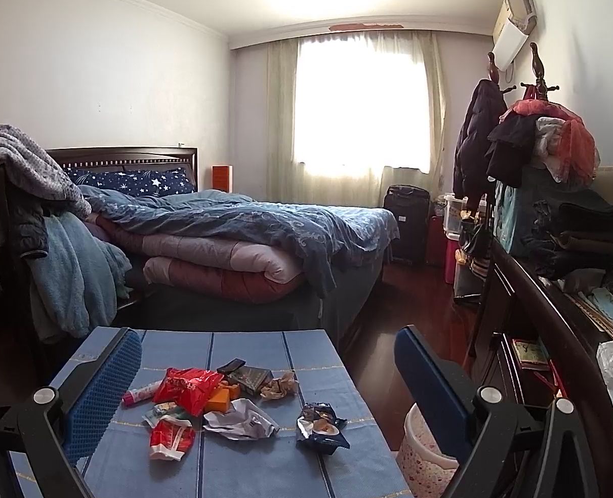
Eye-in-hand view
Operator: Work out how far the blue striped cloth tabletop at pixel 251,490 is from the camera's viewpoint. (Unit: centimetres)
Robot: About 30 centimetres
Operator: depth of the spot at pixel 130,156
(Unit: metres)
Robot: About 2.32 metres
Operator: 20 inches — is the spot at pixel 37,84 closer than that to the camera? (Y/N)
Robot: N
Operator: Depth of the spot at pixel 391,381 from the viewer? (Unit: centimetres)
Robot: About 129 centimetres
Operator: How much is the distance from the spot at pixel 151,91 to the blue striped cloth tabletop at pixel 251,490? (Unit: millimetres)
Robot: About 3110 millimetres
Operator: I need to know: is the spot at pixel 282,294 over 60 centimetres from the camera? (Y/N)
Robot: Y
